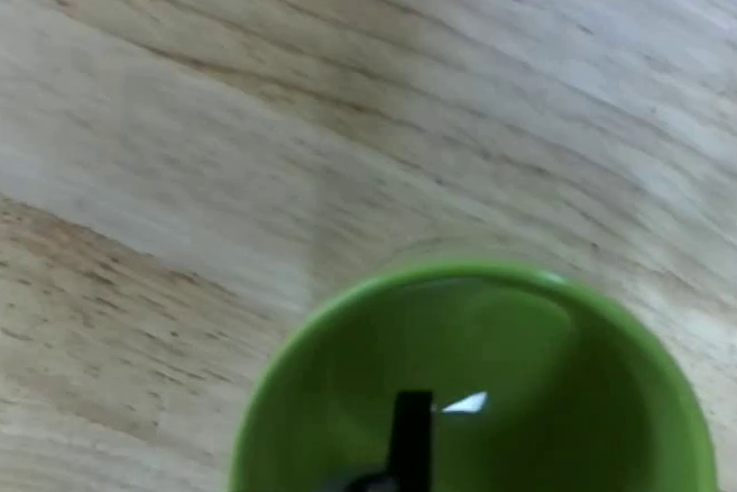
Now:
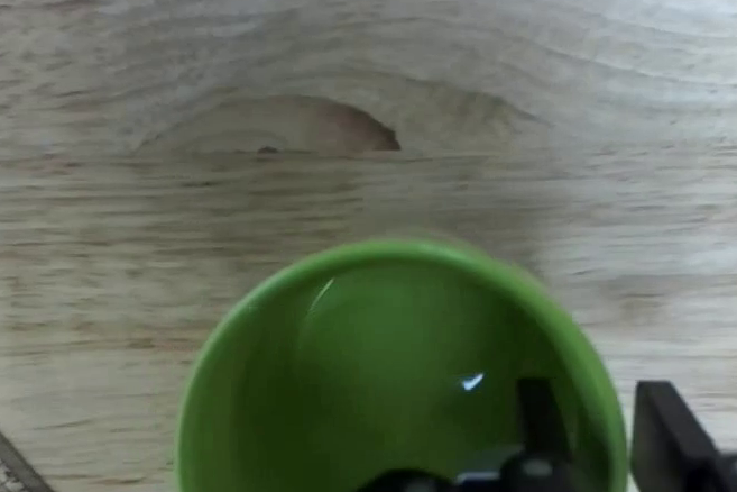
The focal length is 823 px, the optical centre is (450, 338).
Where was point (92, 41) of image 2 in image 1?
out of view
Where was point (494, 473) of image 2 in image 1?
on the gripper
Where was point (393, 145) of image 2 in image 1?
out of view
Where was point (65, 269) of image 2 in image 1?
out of view
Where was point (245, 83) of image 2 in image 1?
out of view
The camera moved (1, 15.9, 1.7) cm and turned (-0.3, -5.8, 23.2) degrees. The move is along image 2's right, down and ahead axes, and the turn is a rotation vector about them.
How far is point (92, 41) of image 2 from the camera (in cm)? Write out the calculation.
Same point in image 1: out of view, so can't triangulate
Depth by eye ≈ 23.0 cm
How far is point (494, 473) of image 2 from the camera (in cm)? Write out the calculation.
Same point in image 1: it moves with the camera, so can't triangulate
Depth by eye ≈ 13.6 cm
